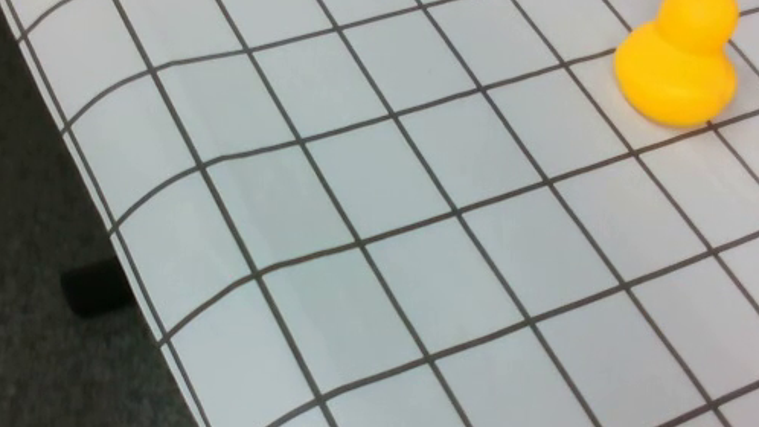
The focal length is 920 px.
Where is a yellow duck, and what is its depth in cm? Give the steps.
Location: (675, 72)
Edges: (654, 22), (732, 97)
Apparent size = √((732 - 654)² + (97 - 22)²) = 108 px
Actual size ≈ 4.1 cm
Depth = focal length · actual size / apparent size = 920 · 4.1 / 108 = 34.9 cm
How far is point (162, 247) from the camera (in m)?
0.31
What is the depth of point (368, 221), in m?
0.32
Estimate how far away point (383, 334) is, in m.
0.30
